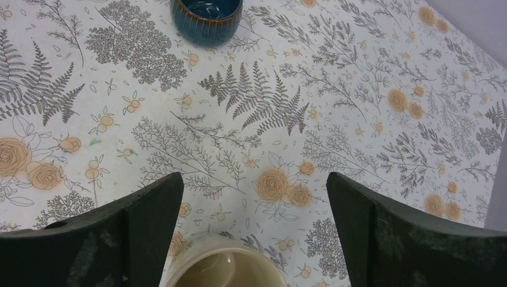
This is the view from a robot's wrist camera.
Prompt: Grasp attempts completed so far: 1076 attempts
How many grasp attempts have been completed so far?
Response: A total of 1076 grasp attempts have been completed so far.

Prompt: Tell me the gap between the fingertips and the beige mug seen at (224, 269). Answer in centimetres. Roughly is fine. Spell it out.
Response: twenty centimetres

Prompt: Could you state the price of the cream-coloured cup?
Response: The price of the cup cannot be determined from the photograph.

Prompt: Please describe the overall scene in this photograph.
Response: The photograph looks down on a surface covered with a pale material printed with ferns, leafy sprigs and orange flowers. A dark teal round vessel with a brownish rim stands at the top, and a cream-coloured cup is partly visible at the bottom. Two dark gripper fingers extend into the view from the lower left and lower right.

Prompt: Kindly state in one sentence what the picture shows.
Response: The picture shows a robotic gripper's two dark fingers above a botanical-patterned surface, with a cream cup between them and a dark teal vessel farther away.

